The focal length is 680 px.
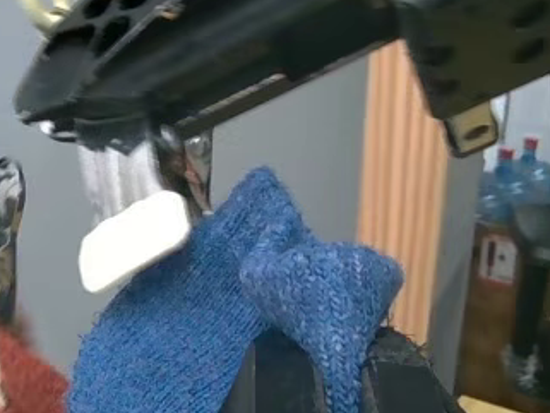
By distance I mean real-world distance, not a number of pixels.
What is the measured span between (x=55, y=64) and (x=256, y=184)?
44mm

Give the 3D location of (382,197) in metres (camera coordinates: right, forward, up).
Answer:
(0.057, 0.358, 0.004)

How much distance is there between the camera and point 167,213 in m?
0.12

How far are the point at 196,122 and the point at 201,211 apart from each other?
16 mm

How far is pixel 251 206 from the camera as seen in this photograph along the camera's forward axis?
4.74 inches

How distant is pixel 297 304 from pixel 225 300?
0.095ft

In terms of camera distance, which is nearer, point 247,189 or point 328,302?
point 328,302

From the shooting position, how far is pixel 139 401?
103 millimetres

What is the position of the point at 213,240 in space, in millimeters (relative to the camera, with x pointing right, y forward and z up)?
(-11, 119, -6)

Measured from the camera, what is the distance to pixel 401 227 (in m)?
0.36

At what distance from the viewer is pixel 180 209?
0.12 meters

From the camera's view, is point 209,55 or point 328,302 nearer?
point 328,302

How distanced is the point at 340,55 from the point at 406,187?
246 millimetres

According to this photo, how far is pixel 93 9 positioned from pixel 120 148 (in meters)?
0.03

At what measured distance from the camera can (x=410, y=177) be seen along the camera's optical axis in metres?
0.35

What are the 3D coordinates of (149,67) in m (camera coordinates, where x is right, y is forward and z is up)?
(-0.021, 0.115, 0.023)

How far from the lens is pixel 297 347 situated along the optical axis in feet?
0.28

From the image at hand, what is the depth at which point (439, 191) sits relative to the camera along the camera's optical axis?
0.36 meters

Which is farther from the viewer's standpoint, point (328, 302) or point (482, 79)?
point (482, 79)

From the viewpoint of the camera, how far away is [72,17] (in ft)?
0.42

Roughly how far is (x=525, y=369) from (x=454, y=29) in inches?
41.05
